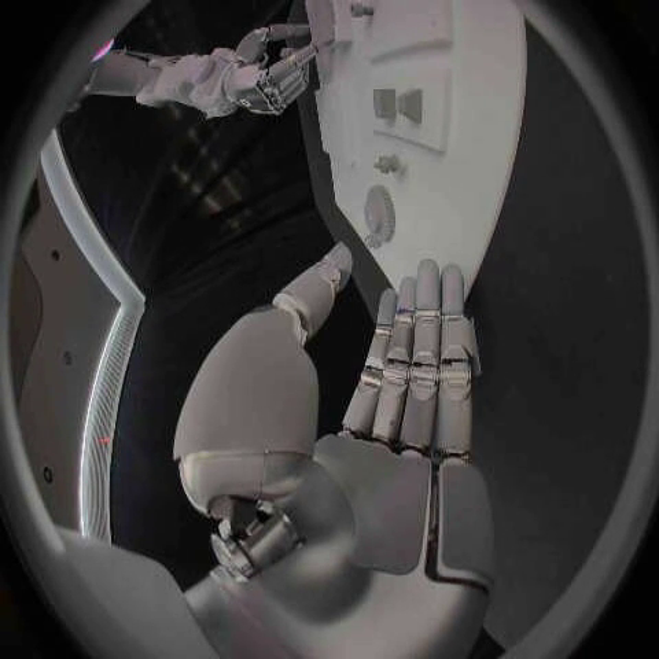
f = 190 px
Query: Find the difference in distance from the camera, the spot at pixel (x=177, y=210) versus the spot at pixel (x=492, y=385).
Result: Approximately 0.858 meters.
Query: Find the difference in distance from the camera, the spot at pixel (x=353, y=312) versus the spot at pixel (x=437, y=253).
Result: Approximately 0.755 meters.
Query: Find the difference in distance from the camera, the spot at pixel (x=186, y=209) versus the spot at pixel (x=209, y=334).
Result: Approximately 0.137 meters.
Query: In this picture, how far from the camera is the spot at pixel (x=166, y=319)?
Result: The spot at pixel (x=166, y=319) sits about 0.977 meters away.
